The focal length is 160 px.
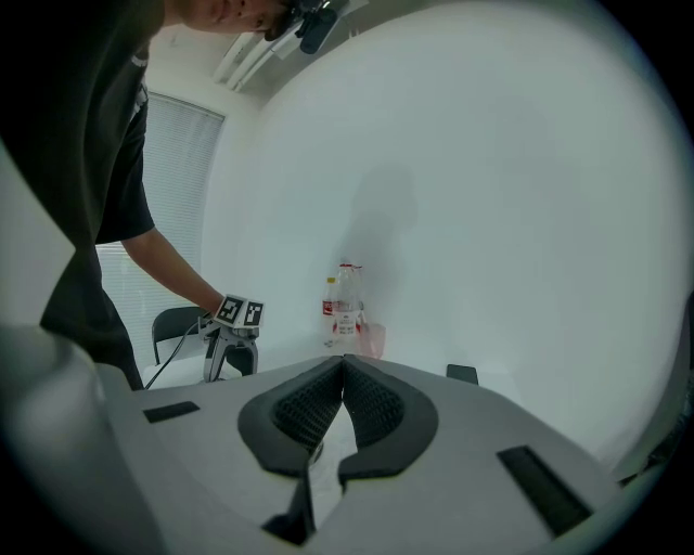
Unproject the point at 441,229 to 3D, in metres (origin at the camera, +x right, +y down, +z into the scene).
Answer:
(0.253, -0.120, 0.385)

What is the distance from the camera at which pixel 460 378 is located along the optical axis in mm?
310

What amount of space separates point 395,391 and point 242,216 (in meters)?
1.038

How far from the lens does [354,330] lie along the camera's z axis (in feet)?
1.545

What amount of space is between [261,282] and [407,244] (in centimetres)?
67.5

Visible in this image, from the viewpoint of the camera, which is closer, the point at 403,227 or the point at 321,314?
the point at 403,227

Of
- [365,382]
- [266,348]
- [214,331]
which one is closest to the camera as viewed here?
[365,382]

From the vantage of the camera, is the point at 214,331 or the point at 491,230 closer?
the point at 214,331

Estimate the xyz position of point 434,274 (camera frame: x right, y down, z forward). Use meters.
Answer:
(0.236, 0.000, 0.403)

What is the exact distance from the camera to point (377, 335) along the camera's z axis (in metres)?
0.463

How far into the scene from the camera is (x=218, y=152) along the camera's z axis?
0.966 m

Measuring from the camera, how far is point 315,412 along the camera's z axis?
0.246 ft

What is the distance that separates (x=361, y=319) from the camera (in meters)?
0.503

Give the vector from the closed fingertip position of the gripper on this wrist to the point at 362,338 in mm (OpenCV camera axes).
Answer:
(61, 143, 376)

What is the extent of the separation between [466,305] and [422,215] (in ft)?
0.870

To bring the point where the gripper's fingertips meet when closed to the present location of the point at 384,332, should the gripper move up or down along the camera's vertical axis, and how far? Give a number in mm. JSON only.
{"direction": "down", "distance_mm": 117}

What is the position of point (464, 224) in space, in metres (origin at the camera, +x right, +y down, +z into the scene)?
(0.303, -0.127, 0.353)

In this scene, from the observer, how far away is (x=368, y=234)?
50.1 cm

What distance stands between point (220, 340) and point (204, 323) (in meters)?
0.072

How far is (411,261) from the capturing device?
434 mm

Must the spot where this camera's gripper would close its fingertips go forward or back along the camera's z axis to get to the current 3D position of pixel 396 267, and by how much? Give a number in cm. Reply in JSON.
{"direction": "forward", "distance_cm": 35.2}

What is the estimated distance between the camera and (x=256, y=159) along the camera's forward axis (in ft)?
2.686

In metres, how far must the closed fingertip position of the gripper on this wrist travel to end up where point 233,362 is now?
0.353

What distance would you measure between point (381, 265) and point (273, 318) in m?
0.562

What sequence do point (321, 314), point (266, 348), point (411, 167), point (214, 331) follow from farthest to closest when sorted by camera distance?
point (266, 348) > point (321, 314) > point (411, 167) > point (214, 331)

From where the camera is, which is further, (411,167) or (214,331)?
(411,167)

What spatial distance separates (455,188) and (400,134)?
0.847 ft
